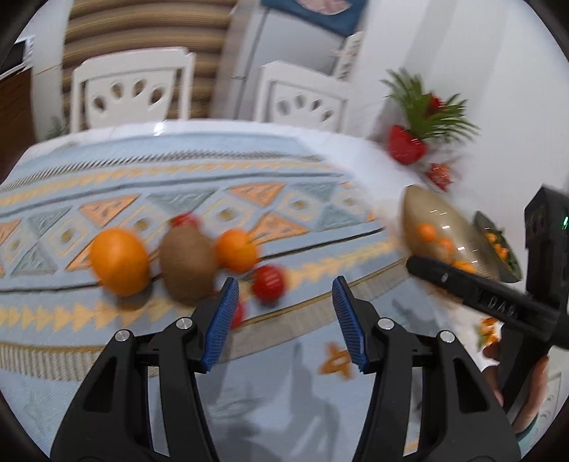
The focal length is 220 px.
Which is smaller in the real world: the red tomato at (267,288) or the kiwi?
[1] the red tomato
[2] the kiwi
[1]
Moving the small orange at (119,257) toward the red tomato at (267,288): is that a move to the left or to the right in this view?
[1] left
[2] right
[2]
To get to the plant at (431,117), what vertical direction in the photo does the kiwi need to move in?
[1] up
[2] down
[1]
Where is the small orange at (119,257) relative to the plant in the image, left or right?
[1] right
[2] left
[2]
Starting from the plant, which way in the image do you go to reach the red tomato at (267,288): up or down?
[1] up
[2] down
[2]
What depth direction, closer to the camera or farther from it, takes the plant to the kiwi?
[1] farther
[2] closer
[2]
